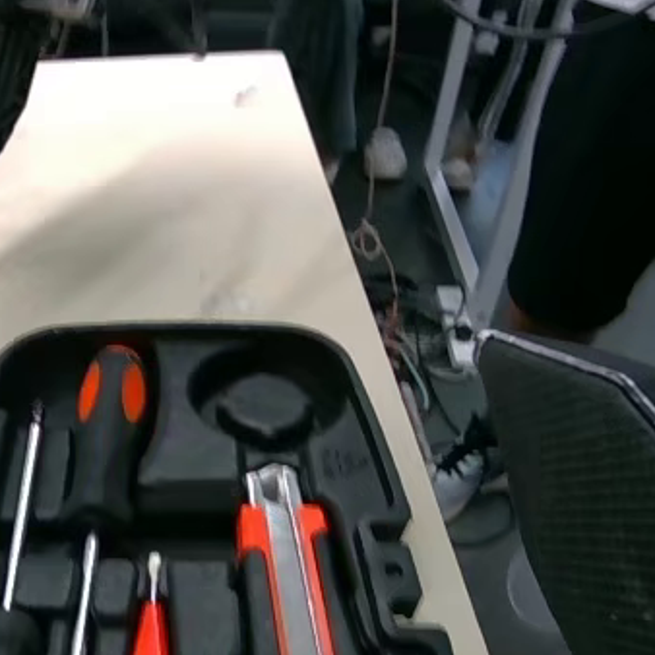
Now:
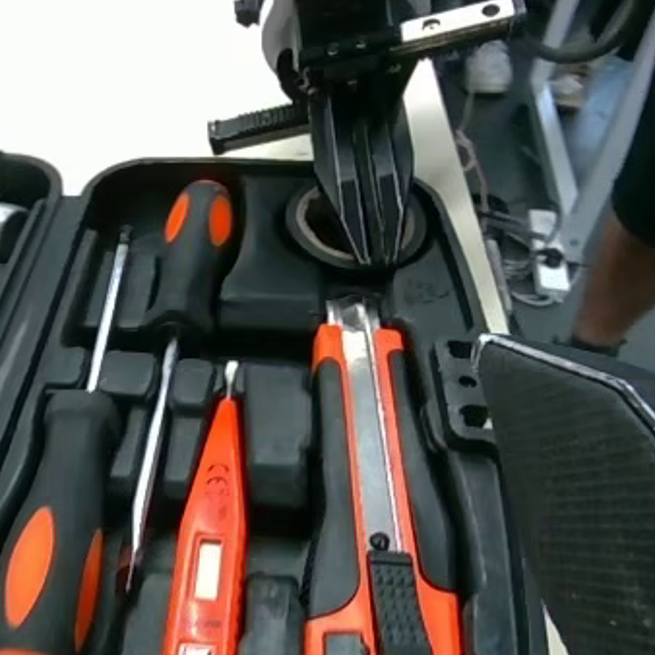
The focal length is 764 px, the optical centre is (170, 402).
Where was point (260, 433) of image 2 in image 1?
[188, 643]
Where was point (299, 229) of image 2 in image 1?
[213, 398]
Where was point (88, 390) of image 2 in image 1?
[4, 607]
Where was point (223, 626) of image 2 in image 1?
out of view
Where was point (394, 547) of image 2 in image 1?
out of view
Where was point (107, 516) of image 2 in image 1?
out of view
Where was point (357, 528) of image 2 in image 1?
out of view
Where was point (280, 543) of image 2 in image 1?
out of view
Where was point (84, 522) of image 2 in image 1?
out of view
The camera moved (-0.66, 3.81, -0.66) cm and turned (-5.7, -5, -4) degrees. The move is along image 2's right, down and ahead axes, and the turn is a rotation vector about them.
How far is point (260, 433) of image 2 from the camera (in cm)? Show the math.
In image 1: (188, 643)
Lens distortion: small
Without the rotation = (188, 643) rotated by (5.7, 5, 4) degrees = (240, 566)
Parallax in y = 566 - 433 = 133 px
Pixels from centre = 566 - 402 = 164 px
Depth = (focal length * move down - pixels from centre * move ahead) / parallax = (764 * 3.81 - 164 * (-0.66)) / 133 = (2910.84 - (-108.24)) / 133 = 3019.08 / 133 = 22.7 cm
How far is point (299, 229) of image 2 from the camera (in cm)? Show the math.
In image 1: (213, 398)
Lens distortion: small
Without the rotation = (213, 398) rotated by (5.7, 5, 4) degrees = (284, 327)
Parallax in y = 327 - 229 = 98 px
Pixels from centre = 327 - 402 = -75 px
Depth = (focal length * move down - pixels from centre * move ahead) / parallax = (764 * 3.81 - (-75) * (-0.66)) / 98 = (2910.84 - 49.5) / 98 = 2861.34 / 98 = 29.2 cm
